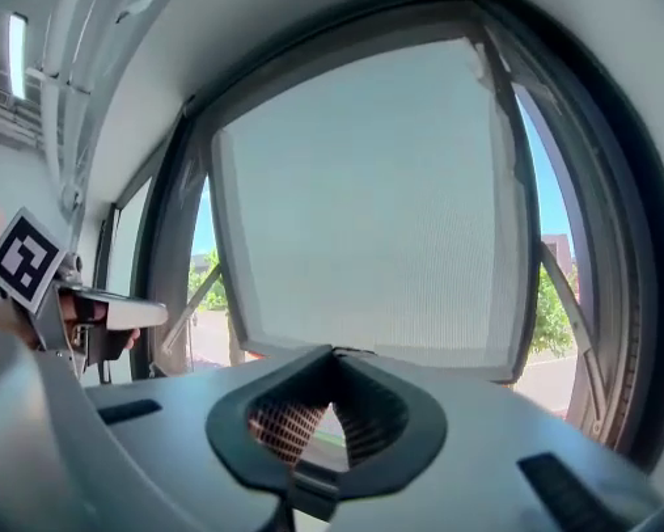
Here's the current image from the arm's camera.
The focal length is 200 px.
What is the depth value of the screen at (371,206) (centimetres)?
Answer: 40.2
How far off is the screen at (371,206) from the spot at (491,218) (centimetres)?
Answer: 24.3
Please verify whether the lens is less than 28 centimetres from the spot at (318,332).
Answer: no
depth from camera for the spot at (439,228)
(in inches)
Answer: 14.0
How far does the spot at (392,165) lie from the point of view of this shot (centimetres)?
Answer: 36.5
